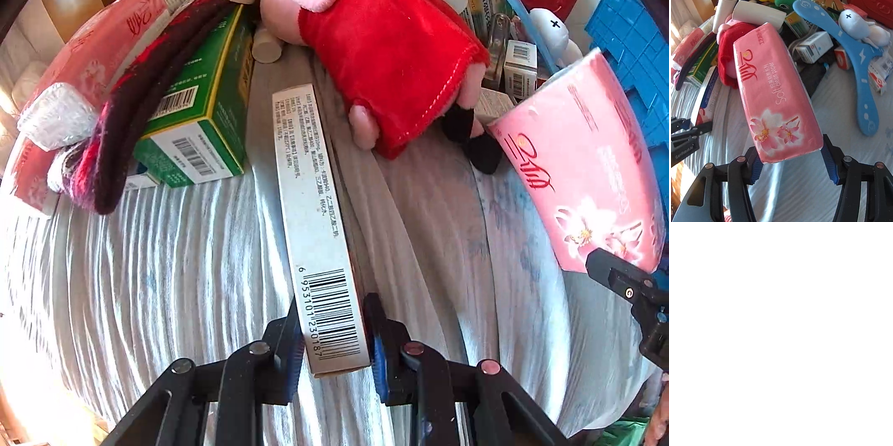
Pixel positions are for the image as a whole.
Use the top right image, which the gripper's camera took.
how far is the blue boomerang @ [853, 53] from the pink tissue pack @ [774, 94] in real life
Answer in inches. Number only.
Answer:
7
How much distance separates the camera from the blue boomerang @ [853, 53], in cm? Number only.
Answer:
17
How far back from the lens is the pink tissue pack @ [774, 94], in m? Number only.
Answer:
0.08
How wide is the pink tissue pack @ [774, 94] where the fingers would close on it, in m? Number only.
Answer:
0.05
